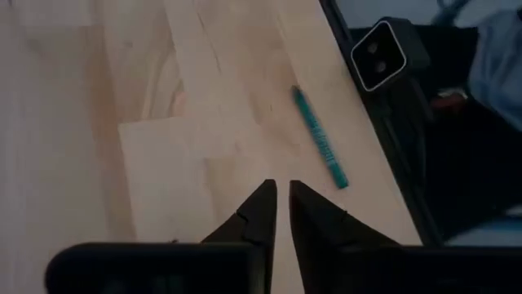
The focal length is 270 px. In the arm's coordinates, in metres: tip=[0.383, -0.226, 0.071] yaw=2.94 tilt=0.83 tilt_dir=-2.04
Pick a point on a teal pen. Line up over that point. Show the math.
Teal pen: pixel (311, 121)
Where the gripper would land: (246, 225)
Gap right in the picture ≈ 0.051 m
Gap up in the picture ≈ 0.084 m
Picture right, in the arm's axes = (cos(yaw), sin(yaw)) = (cos(2.94), sin(2.94)) = (-0.980, 0.200)
Picture up, in the arm's axes = (-sin(yaw), cos(yaw)) = (-0.200, -0.980)
Move = gap right × picture right + gap up × picture up = 0.051 × (-0.980, 0.200) + 0.084 × (-0.200, -0.980) = (-0.067, -0.072) m
New position = tip + move = (0.383, -0.226) + (-0.067, -0.072) = (0.316, -0.298) m
Distance to move = √((-0.067)² + (-0.072)²) = 0.098 m
Lined up already (within 0.02 m)? 0.098 ≥ 0.02, so no
